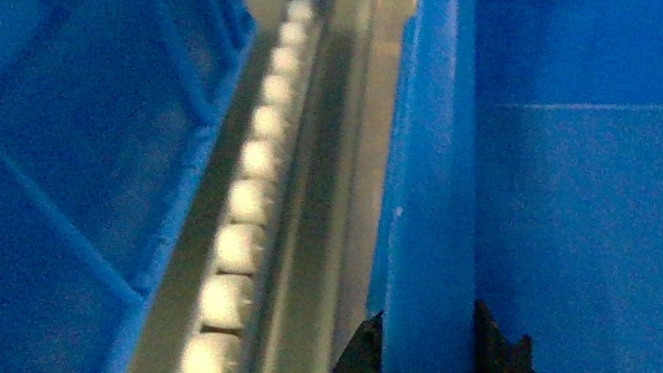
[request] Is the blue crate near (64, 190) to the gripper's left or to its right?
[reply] left
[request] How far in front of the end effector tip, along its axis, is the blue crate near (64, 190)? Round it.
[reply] 12 cm
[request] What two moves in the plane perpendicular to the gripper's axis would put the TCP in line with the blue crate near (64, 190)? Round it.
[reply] left: 14 cm, then down: 3 cm
